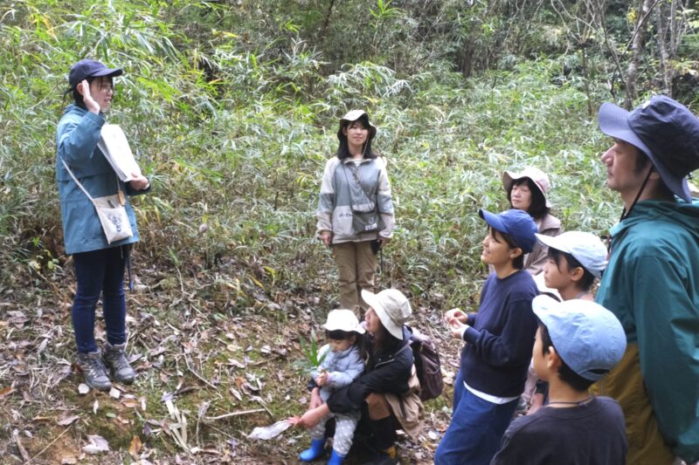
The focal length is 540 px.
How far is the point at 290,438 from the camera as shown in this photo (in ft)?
12.6

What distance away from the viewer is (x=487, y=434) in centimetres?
276

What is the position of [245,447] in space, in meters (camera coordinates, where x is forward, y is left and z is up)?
(3.65, 0.70, -1.46)

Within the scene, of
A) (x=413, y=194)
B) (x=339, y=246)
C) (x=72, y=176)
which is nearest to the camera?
(x=72, y=176)

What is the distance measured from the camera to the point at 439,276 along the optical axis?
622 cm

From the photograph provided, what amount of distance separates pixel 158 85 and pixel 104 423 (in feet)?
9.99

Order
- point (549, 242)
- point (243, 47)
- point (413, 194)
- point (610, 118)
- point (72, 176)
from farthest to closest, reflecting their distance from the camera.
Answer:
point (243, 47), point (413, 194), point (72, 176), point (549, 242), point (610, 118)

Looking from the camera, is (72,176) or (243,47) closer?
(72,176)

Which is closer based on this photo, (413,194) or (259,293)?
(259,293)

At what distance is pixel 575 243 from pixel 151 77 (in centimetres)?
433

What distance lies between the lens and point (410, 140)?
8664mm

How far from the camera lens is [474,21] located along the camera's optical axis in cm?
1295

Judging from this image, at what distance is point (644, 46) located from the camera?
47.0ft

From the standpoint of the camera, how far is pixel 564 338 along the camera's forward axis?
6.09 feet

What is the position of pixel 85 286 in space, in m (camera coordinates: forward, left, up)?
(3.43, 1.68, -0.34)

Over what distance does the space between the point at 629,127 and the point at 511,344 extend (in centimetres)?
113

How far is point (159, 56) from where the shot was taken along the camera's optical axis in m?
6.37

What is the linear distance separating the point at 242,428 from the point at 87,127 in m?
2.23

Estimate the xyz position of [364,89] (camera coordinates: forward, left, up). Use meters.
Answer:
(8.91, -0.25, 2.36)

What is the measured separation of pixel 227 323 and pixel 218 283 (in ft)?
1.24

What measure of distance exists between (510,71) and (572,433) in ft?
38.8

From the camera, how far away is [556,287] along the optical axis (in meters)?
2.78

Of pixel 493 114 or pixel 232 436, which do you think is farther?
pixel 493 114
